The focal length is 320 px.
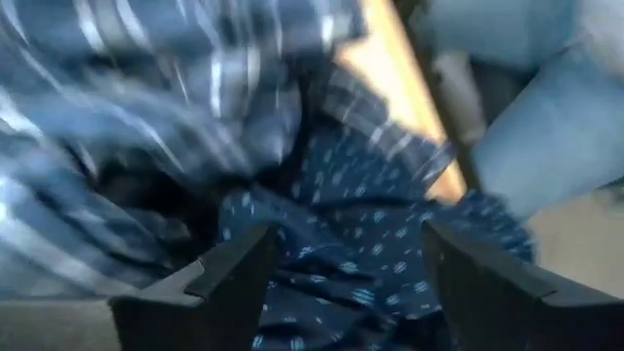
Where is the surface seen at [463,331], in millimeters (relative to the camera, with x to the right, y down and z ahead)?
(37, 38, 78)

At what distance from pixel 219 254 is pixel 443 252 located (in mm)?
59

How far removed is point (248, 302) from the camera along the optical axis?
0.08 meters

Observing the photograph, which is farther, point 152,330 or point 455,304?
point 455,304

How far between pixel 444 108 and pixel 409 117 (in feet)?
0.13

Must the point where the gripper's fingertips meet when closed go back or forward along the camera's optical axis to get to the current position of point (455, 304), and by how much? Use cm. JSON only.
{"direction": "back", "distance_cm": 2.9}

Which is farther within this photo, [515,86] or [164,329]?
[515,86]

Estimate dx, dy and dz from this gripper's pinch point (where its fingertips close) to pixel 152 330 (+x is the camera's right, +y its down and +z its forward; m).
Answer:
(-0.032, 0.002, -0.067)

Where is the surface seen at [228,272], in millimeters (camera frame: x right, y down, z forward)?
(-19, 20, 68)

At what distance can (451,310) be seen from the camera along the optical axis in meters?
0.08

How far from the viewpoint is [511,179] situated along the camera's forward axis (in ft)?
1.89

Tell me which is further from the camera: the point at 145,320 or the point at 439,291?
the point at 439,291

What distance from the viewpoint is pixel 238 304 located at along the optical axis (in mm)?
75

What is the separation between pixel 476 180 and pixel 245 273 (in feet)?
0.94

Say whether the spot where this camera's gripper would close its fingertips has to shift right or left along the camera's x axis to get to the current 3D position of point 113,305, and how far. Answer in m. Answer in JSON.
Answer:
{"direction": "left", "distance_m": 0.033}

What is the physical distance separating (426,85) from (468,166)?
0.09 m

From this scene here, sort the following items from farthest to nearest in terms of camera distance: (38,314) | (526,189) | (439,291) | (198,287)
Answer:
(526,189)
(439,291)
(198,287)
(38,314)

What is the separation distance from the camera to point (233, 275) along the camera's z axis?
71 mm

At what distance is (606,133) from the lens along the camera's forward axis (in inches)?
19.85

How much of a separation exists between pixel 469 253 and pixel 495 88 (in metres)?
0.69

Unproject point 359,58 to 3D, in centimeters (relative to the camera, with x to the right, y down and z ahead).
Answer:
(4.4, -11.8, 31.1)

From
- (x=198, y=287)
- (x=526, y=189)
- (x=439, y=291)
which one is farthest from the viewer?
(x=526, y=189)

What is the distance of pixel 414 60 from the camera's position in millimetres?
320

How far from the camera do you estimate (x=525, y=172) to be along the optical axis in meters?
0.56

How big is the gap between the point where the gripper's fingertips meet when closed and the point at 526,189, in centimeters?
59.6

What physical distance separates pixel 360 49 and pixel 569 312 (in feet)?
1.00

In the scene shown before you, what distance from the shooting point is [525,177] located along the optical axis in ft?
1.86
